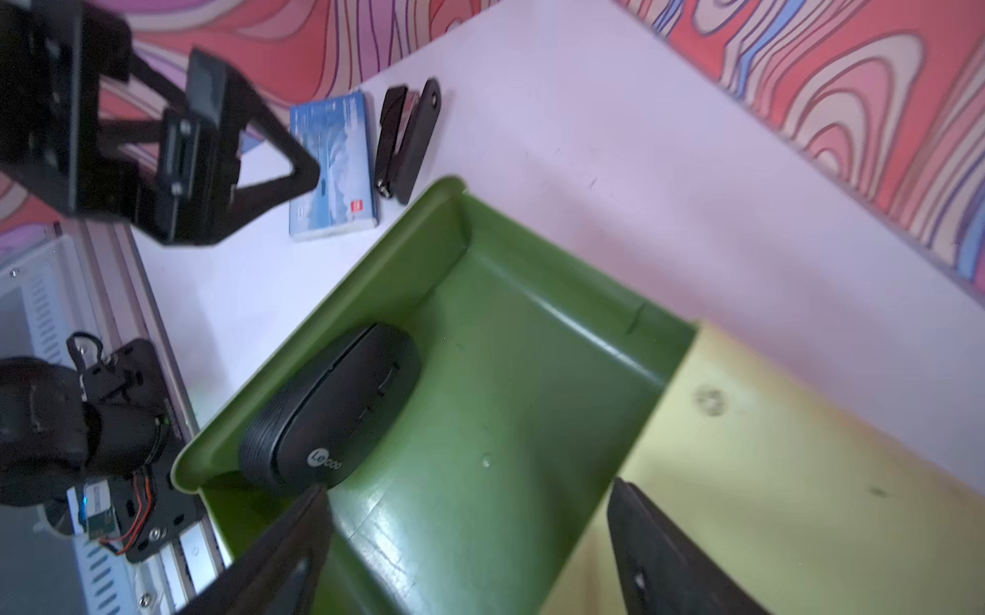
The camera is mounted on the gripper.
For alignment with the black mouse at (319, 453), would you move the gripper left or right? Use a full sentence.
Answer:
To bring the tool in line with the black mouse at (319, 453), nudge it left.
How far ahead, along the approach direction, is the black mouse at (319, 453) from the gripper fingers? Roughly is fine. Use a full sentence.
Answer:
Counting only the direction the gripper points, the black mouse at (319, 453) is ahead of the jaw tips by 6 cm.
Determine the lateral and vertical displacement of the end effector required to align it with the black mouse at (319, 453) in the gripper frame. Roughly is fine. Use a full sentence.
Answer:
The sideways and vertical offset from the gripper's axis to the black mouse at (319, 453) is 8 cm to the left and 5 cm down.
